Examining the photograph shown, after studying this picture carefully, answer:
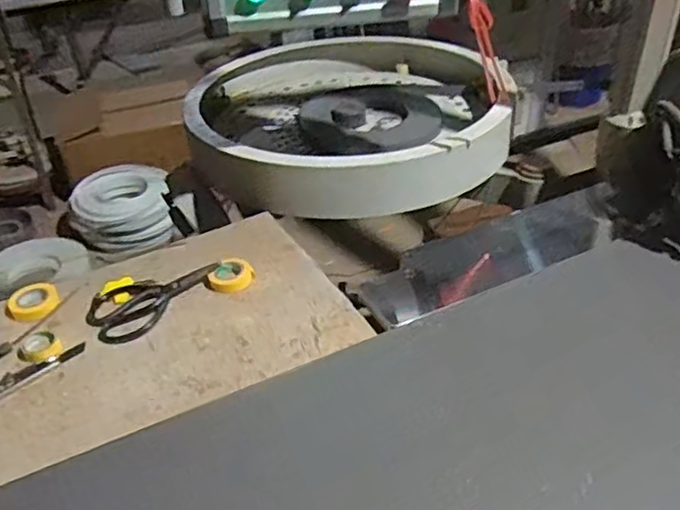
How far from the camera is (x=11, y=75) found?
2404 mm

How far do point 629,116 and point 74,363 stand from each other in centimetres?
91.4

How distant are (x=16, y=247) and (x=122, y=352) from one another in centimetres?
174.9

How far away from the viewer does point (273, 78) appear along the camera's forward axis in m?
1.559

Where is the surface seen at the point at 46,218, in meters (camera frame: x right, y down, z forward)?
(-1.176, -0.147, 2.648)

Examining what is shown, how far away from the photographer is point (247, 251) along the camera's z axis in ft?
3.432

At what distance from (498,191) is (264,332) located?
62.6 centimetres

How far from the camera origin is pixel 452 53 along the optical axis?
143.7cm

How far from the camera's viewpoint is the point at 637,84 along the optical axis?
1.047m

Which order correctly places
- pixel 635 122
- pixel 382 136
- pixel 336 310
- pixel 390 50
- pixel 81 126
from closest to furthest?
1. pixel 336 310
2. pixel 635 122
3. pixel 382 136
4. pixel 390 50
5. pixel 81 126

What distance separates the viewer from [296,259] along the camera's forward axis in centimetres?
99.1

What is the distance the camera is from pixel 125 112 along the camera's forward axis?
106.71 inches

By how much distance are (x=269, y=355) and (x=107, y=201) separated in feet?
5.899

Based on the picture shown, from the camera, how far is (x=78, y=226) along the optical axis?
2402mm

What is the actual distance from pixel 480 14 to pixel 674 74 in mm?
437

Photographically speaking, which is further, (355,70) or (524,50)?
(524,50)

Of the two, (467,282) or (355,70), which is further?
(355,70)

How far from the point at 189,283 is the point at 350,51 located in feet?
2.722

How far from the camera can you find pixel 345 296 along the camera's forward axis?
0.939 meters

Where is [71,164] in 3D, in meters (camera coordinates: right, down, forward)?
(-1.088, -0.367, 2.676)

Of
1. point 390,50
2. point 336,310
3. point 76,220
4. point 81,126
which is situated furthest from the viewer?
point 81,126

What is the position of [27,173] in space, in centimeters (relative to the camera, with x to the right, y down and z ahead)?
(-124.5, -32.2, 262.8)

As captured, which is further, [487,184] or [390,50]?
[390,50]
